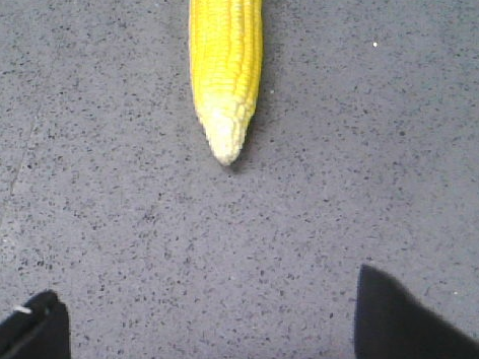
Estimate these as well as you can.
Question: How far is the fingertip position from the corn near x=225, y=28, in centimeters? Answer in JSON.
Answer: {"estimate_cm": 23.2}

